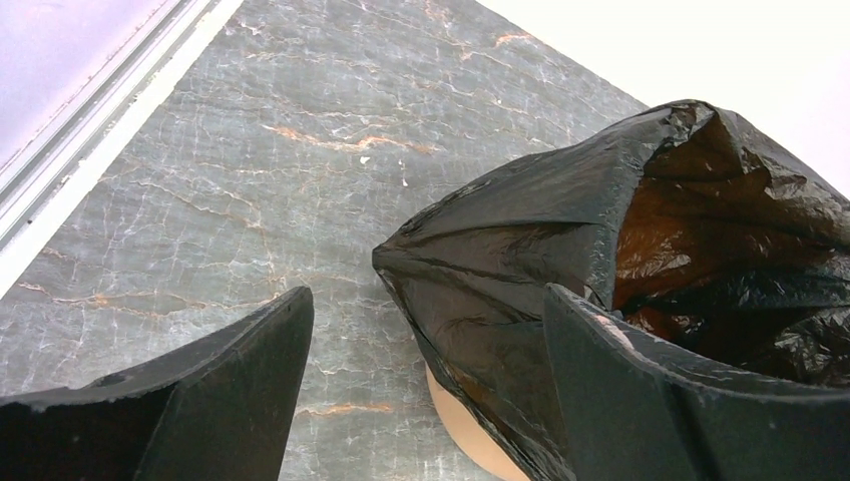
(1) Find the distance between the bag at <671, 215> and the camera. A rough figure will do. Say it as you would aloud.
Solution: thirty-three centimetres
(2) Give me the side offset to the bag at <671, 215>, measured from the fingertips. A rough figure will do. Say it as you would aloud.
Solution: eighteen centimetres to the right
